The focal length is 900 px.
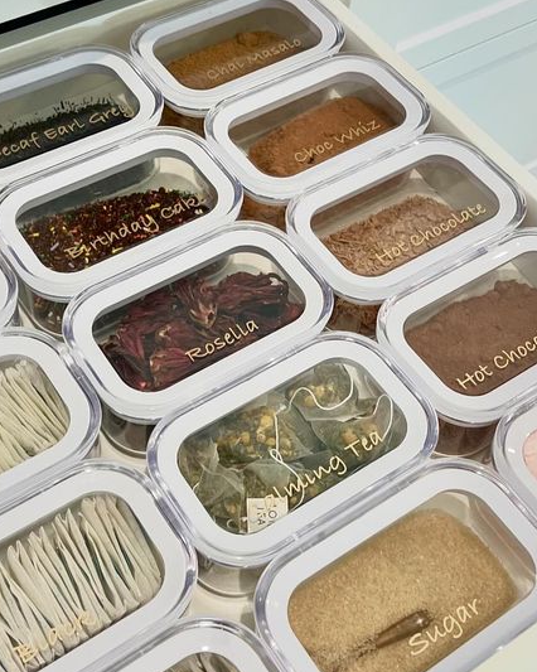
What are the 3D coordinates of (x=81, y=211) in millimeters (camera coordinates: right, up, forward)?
(-146, 97, 699)

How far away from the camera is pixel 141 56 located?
768 millimetres

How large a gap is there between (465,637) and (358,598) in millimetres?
66

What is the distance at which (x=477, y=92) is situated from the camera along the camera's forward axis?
3.65 feet

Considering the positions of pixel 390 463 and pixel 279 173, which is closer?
pixel 390 463

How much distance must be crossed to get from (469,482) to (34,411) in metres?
0.29

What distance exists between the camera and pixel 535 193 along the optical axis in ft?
2.34

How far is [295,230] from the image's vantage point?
27.1 inches

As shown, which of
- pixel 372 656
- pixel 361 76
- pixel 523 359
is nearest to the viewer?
pixel 372 656

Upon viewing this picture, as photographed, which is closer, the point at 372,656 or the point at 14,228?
the point at 372,656

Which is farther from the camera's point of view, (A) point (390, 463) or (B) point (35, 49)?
(B) point (35, 49)

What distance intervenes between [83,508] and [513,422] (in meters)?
0.29

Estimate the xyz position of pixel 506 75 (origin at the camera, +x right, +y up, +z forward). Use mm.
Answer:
(291, 320, 1119)

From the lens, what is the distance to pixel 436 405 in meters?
0.61

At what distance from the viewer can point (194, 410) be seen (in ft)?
1.95

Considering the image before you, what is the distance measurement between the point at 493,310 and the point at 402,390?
4.6 inches

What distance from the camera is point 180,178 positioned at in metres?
0.73

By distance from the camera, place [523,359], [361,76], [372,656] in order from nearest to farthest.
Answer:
[372,656], [523,359], [361,76]

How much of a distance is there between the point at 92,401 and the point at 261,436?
0.38 ft

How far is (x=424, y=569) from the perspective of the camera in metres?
0.57

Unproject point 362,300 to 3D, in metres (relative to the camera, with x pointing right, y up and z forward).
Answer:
(0.07, 0.03, 0.66)

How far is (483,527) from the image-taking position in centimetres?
58

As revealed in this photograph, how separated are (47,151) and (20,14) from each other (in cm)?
11
